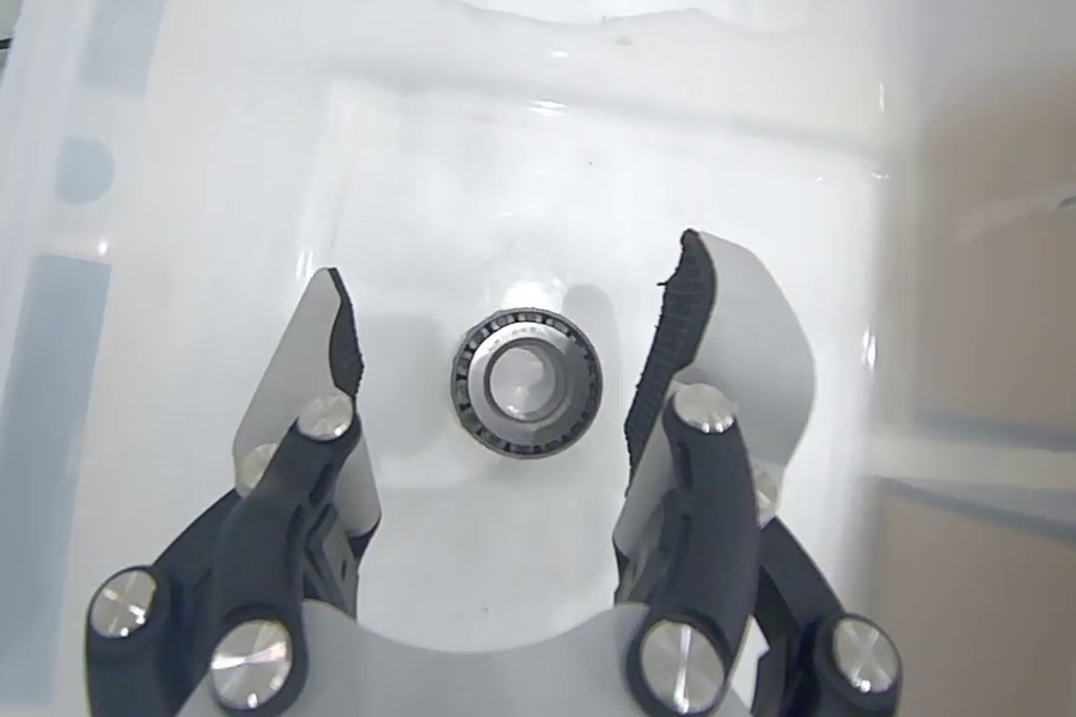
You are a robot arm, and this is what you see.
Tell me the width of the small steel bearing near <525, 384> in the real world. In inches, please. I'd estimate 1.4 inches.
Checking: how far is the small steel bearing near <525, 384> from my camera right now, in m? Its depth is about 0.152 meters.
